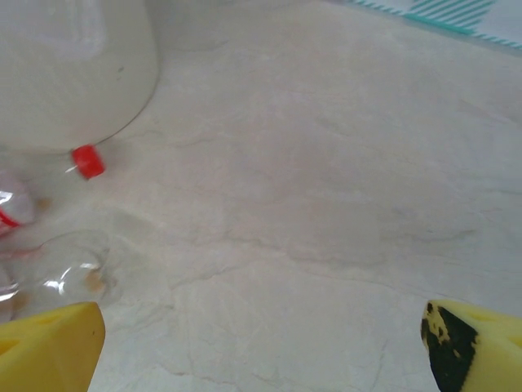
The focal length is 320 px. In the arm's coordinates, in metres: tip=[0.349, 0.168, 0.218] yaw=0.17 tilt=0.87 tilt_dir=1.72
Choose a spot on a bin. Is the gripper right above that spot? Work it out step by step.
Bin: pixel (74, 65)
Going straight down, the gripper lands at: (254, 331)
Gap right in the picture ~ -0.143 m
Gap up in the picture ~ 0.191 m
Picture right, in the arm's axes = (cos(yaw), sin(yaw)) = (cos(0.17), sin(0.17)) = (0.986, 0.169)
Picture up, in the arm's axes = (-sin(yaw), cos(yaw)) = (-0.169, 0.986)
Move = gap right * picture right + gap up * picture up = -0.143 * (0.986, 0.169) + 0.191 * (-0.169, 0.986) = (-0.173, 0.164) m
Target = tip + move = (0.349, 0.168) + (-0.173, 0.164) = (0.176, 0.332) m
Distance to move = sqrt((-0.173)**2 + 0.164**2) = 0.238 m
Lined up (within 0.02 m)? 0.238 >= 0.02, so no
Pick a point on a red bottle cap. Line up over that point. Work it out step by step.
Red bottle cap: pixel (88, 161)
Going straight down, the gripper lands at: (254, 331)
Gap right in the picture ~ -0.153 m
Gap up in the picture ~ 0.143 m
Picture right, in the arm's axes = (cos(yaw), sin(yaw)) = (cos(0.17), sin(0.17)) = (0.986, 0.169)
Picture up, in the arm's axes = (-sin(yaw), cos(yaw)) = (-0.169, 0.986)
Move = gap right * picture right + gap up * picture up = -0.153 * (0.986, 0.169) + 0.143 * (-0.169, 0.986) = (-0.175, 0.115) m
Target = tip + move = (0.349, 0.168) + (-0.175, 0.115) = (0.174, 0.283) m
Distance to move = sqrt((-0.175)**2 + 0.115**2) = 0.209 m
Already lined up (within 0.02 m)? 0.209 >= 0.02, so no
